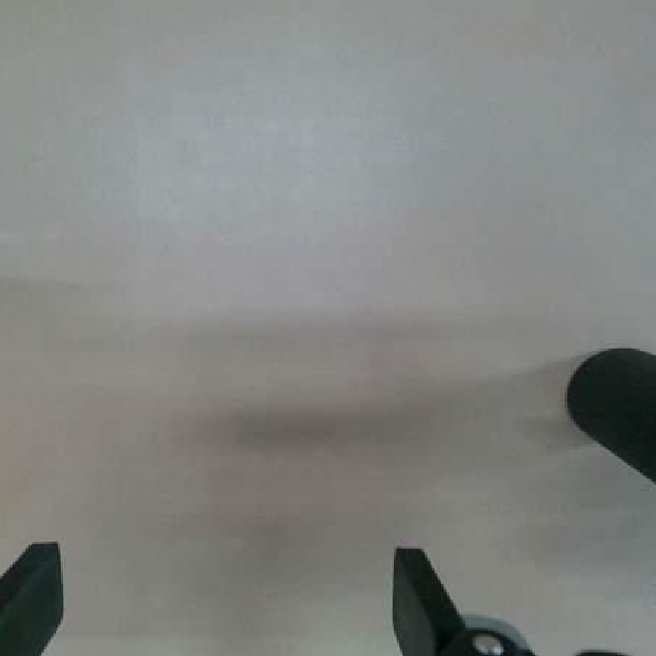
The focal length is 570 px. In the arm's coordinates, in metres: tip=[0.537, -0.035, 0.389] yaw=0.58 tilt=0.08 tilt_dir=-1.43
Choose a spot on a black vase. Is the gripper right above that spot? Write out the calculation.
Black vase: at (647, 408)
Where the gripper would land: (269, 337)
Gap right in the picture ≈ 0.287 m
Gap up in the picture ≈ -0.033 m
Picture right, in the arm's axes = (cos(yaw), sin(yaw)) = (cos(0.58), sin(0.58)) = (0.836, 0.548)
Picture up, in the arm's axes = (-sin(yaw), cos(yaw)) = (-0.548, 0.836)
Move = gap right × picture right + gap up × picture up = 0.287 × (0.836, 0.548) + (-0.033) × (-0.548, 0.836) = (0.258, 0.130) m
Goal = tip + move = (0.537, -0.035) + (0.258, 0.130) = (0.795, 0.095) m
Length of the move = √(0.258² + 0.130²) = 0.289 m
Lined up (within 0.02 m)? 0.289 ≥ 0.02, so no
